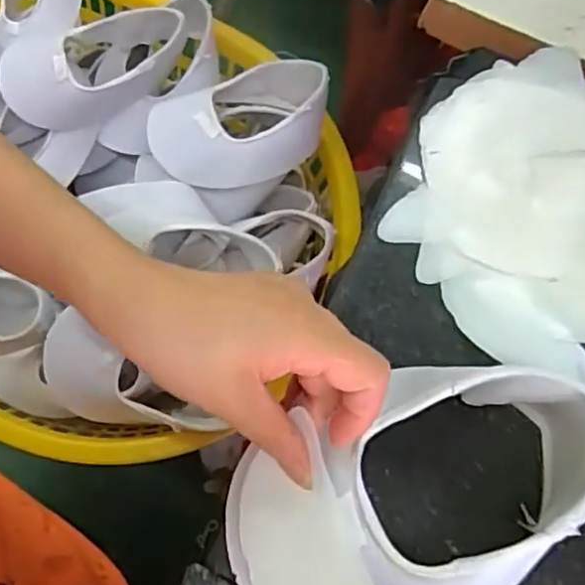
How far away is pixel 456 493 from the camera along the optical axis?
34.4 cm

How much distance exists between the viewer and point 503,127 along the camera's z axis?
1.365 ft

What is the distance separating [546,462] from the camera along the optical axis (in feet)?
1.151

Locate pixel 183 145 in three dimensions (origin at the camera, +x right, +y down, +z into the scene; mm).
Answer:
(-107, -141, 587)

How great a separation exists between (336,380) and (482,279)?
14.1cm

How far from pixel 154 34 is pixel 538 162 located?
390 millimetres

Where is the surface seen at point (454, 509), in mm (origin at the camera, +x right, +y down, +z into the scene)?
(75, 103, 342)

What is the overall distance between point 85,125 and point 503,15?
0.382m

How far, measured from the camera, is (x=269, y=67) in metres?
0.597

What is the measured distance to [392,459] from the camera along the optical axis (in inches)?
13.51

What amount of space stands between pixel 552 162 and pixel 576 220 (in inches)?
1.58

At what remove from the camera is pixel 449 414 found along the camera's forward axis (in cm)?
35.4

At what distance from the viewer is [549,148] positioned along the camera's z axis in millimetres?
415

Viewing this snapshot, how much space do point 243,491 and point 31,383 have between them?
13.56 inches

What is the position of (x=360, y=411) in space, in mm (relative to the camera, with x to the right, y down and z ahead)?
(26, 49, 286)

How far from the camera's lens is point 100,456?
54.8cm

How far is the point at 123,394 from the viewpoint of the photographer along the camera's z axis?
0.543 m

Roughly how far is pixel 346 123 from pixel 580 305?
0.369 m
